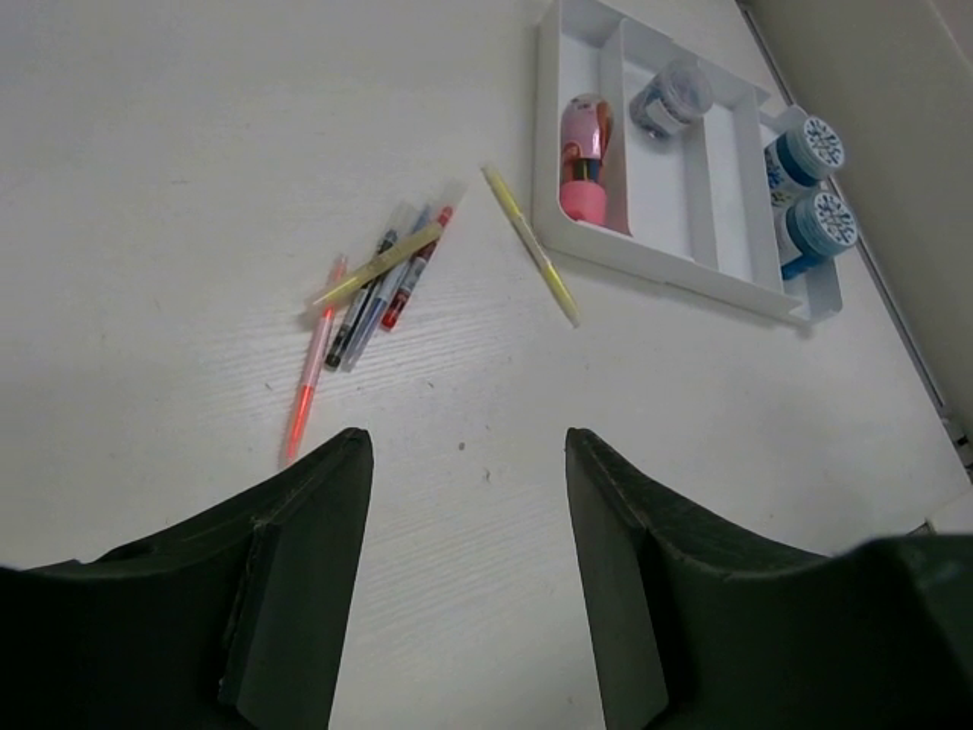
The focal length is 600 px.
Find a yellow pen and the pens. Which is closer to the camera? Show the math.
Yellow pen: at (532, 245), depth ≈ 48.2 cm
Pens: at (382, 280), depth ≈ 41.4 cm
Compare the depths: 41.4 < 48.2
Answer: pens
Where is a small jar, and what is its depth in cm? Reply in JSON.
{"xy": [669, 99], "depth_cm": 55.5}
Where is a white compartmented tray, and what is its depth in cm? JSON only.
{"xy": [684, 274], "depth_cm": 51.8}
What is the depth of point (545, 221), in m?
0.476
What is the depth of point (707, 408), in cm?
51.2
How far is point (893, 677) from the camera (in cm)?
3.4
